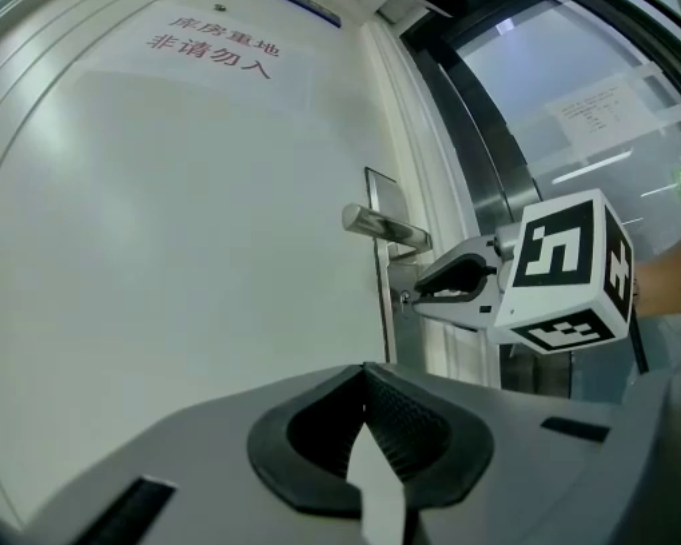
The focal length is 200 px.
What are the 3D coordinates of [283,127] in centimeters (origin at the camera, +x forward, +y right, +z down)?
(20.8, -7.1, -17.2)

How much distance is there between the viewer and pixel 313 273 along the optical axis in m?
0.197

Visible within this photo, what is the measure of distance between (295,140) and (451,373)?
374 millimetres

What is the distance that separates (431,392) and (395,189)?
29.4 centimetres

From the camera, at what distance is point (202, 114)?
0.154m

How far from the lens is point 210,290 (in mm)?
144

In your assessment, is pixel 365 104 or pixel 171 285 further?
pixel 365 104

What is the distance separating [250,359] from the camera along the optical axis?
0.489 ft

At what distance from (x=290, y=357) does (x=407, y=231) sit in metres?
0.158

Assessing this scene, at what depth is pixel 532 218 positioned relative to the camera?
0.097m

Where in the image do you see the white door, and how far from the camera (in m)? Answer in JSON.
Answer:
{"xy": [172, 259], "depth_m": 0.131}

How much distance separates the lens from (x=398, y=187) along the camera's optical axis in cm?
30.5

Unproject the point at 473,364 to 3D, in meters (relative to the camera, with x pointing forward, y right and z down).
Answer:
(0.268, 0.210, 0.150)

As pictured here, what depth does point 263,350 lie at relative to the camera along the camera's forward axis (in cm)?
15.7

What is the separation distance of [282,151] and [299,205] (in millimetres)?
68

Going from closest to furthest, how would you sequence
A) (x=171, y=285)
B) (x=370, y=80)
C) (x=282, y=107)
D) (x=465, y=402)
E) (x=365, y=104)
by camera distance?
(x=465, y=402) < (x=171, y=285) < (x=282, y=107) < (x=365, y=104) < (x=370, y=80)

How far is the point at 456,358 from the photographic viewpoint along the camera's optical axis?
0.844 feet

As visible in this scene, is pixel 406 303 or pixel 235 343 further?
pixel 406 303
